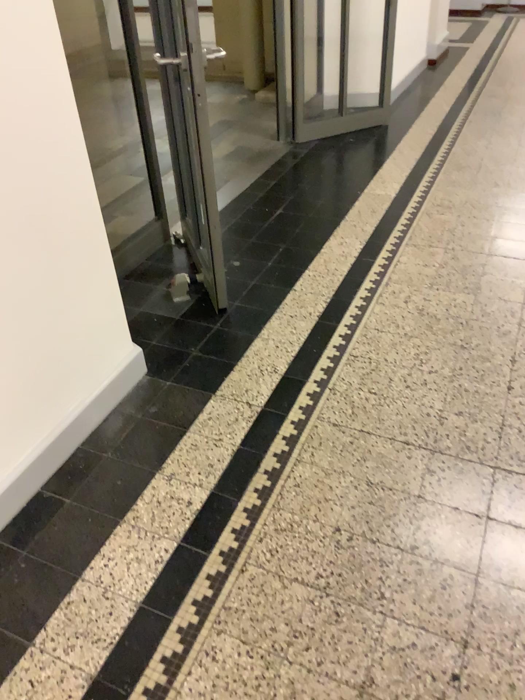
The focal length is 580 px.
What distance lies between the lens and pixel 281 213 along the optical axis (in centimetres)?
352

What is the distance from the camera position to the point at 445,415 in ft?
6.76

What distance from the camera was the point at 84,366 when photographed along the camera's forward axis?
1.98 meters

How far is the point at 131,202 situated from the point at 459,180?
2.12 metres

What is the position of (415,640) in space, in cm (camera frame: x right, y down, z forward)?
(38, 74, 145)

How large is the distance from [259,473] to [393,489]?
16.9 inches

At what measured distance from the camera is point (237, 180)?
3955mm

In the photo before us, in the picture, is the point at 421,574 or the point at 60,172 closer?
the point at 421,574

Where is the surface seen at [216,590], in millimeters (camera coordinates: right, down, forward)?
(-124, 677, 1583)

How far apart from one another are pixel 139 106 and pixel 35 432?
1.76m

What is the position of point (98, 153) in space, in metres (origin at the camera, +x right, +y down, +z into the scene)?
(-1.30, -1.51, 4.62)

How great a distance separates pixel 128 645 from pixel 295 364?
3.95 feet

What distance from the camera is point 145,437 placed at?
2.06m

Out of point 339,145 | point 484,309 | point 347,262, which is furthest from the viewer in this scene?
point 339,145

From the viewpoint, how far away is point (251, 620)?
4.95 ft

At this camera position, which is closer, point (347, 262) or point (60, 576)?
point (60, 576)

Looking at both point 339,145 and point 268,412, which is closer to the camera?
point 268,412

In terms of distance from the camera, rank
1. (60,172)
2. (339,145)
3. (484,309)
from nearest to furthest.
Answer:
(60,172)
(484,309)
(339,145)

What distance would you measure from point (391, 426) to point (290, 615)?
769 millimetres

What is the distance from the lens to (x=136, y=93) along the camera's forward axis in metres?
2.77

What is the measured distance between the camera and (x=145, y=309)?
2713 millimetres

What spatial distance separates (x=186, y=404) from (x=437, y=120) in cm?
372

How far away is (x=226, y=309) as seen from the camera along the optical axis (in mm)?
2697
